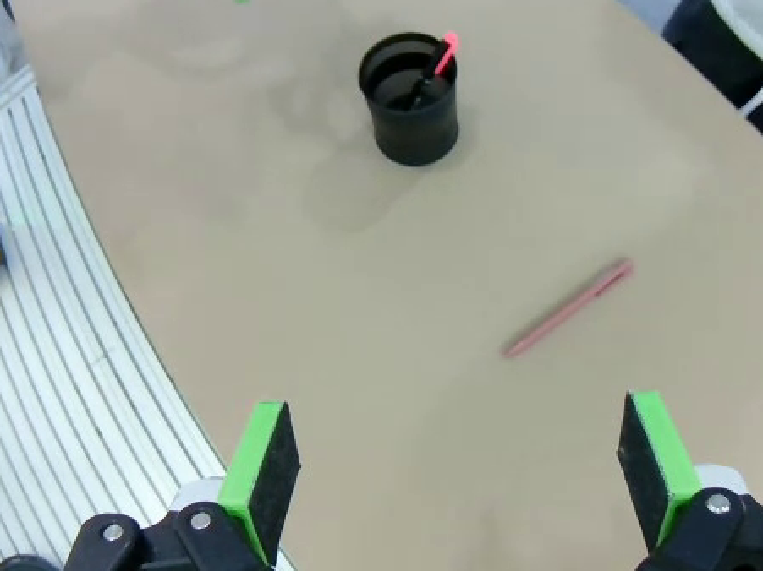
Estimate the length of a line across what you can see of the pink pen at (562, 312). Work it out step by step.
True size ≈ 13.9 cm
Opposite edges: (504, 355), (630, 263)
Size in the image = √((630 - 504)² + (355 - 263)²) = 156 px
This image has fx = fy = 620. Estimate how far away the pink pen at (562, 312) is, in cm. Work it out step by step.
Depth = focal length · true size / size in the image = 620 · 13.9 / 156 = 55.2 cm
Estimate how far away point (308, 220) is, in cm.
56.4
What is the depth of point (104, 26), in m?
0.658
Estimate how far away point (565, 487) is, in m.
0.478
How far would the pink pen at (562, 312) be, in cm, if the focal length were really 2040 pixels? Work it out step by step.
Depth = focal length · true size / size in the image = 2040 · 13.9 / 156 = 181.8 cm
